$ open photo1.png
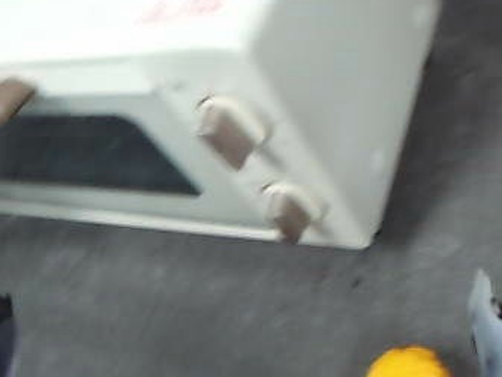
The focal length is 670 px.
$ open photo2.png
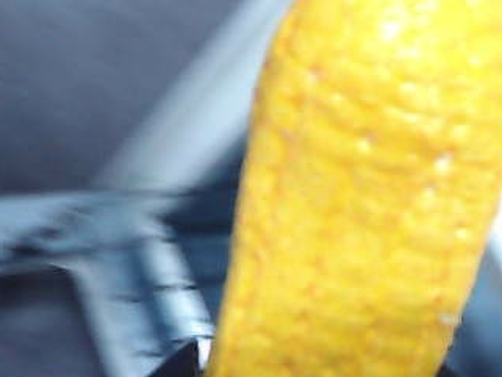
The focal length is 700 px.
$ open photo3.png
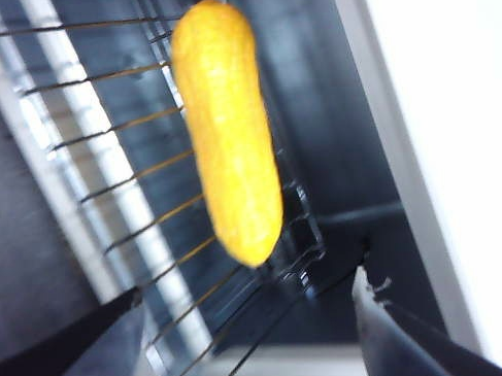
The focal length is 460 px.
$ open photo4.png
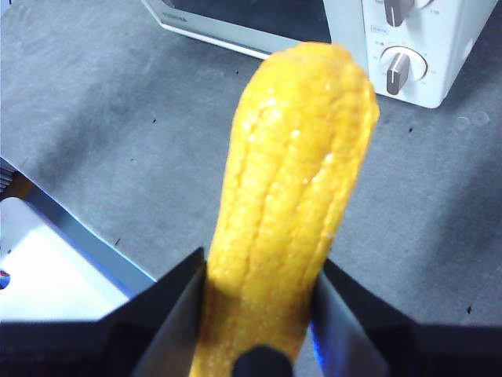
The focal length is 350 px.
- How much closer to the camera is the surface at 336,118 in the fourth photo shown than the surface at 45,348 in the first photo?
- 40.5 cm
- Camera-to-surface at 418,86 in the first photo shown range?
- approximately 49.5 cm
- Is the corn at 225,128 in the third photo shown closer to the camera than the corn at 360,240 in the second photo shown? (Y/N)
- N
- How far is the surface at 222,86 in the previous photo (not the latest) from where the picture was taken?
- approximately 22.3 cm
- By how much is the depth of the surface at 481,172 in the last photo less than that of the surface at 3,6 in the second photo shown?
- 12.8 cm
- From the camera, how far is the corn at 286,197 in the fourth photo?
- approximately 11.0 cm
